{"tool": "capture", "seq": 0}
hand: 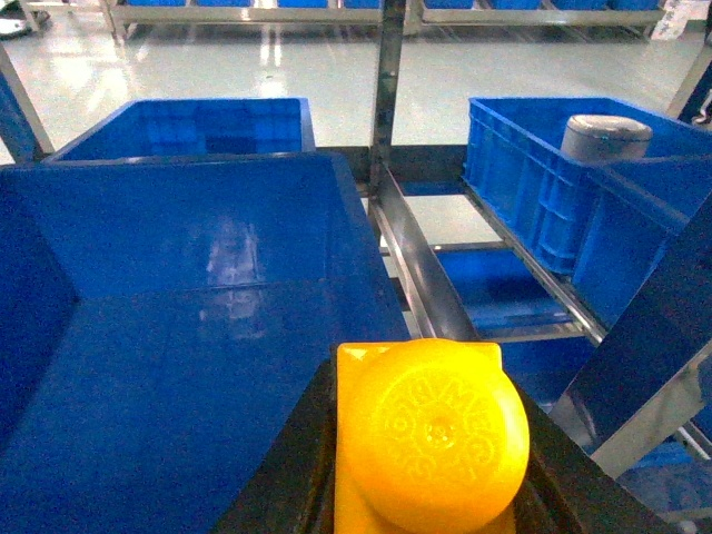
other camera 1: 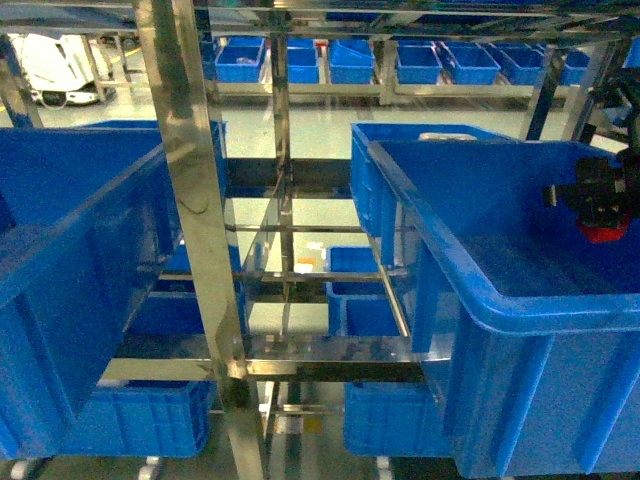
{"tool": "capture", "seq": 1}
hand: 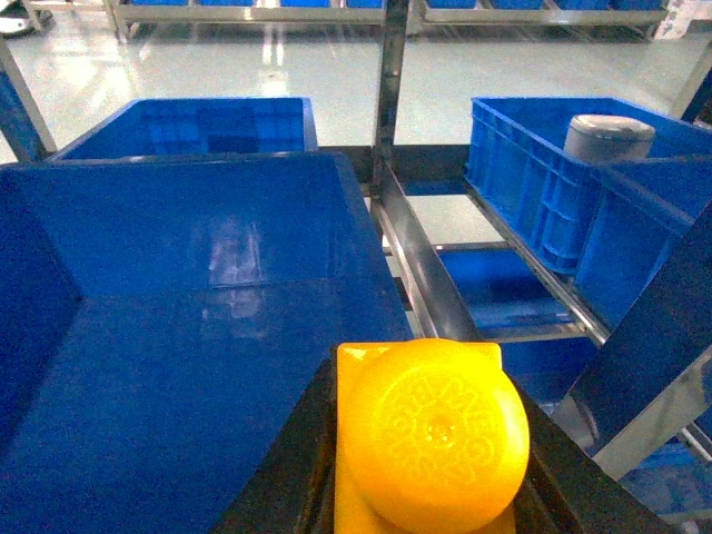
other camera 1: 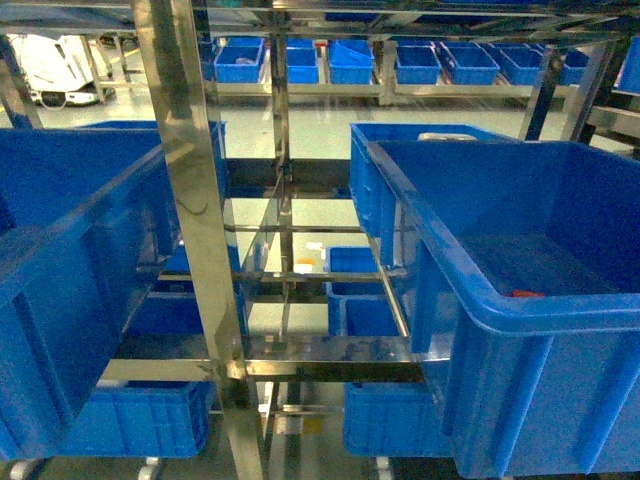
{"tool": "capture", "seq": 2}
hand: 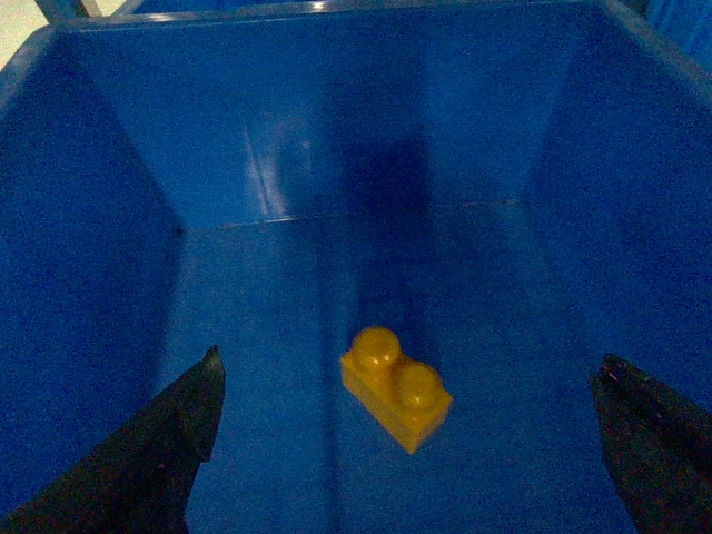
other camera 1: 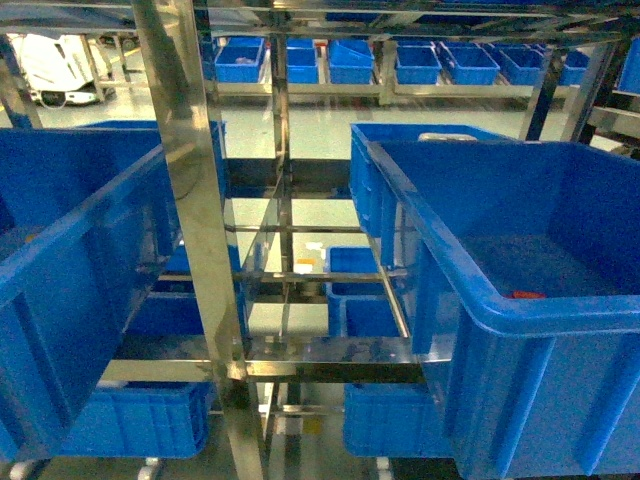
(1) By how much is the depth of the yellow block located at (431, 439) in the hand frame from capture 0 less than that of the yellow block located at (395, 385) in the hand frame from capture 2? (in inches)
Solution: 6.9 in.
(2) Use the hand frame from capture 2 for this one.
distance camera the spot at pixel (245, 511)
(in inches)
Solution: 10.1 in.
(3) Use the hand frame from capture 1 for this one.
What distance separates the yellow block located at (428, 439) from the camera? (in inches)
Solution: 2.5 in.
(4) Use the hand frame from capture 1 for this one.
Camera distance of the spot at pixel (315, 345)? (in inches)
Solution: 19.5 in.
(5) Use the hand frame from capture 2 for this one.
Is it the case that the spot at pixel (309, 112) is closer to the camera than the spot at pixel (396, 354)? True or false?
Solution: False.
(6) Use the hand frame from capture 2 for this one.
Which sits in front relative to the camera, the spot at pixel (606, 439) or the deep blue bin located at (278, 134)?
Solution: The spot at pixel (606, 439).
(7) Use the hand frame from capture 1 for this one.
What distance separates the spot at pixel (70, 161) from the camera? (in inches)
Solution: 18.5 in.
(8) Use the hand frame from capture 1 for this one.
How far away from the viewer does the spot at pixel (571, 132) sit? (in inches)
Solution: 33.0 in.
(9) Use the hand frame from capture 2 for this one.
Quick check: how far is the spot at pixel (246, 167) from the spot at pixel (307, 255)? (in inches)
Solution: 3.3 in.
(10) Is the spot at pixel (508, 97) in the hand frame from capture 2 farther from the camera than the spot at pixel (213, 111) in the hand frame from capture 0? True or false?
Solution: False.
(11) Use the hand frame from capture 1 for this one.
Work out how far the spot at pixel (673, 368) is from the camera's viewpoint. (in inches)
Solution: 7.5 in.
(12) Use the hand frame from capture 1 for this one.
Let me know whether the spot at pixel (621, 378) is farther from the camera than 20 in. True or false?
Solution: False.
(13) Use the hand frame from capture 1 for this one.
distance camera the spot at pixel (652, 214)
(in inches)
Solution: 17.7 in.
